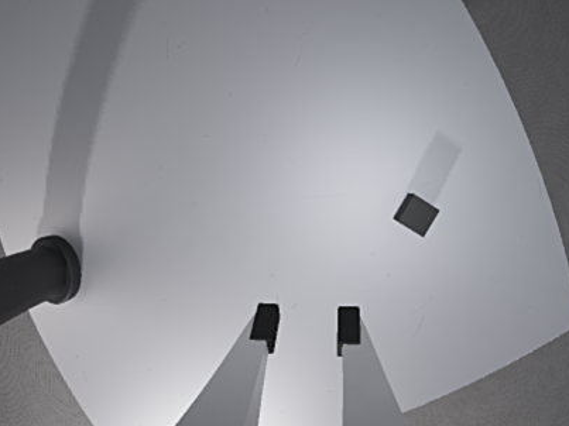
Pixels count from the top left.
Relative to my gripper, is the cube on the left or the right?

right

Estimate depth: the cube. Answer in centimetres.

34.9

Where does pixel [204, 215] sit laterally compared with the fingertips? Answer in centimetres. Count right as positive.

-13.8

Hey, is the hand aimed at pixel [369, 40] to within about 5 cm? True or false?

false

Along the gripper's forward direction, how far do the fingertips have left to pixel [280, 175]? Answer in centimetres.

25.5

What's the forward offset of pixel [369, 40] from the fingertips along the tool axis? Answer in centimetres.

32.0

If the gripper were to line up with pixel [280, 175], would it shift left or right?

left

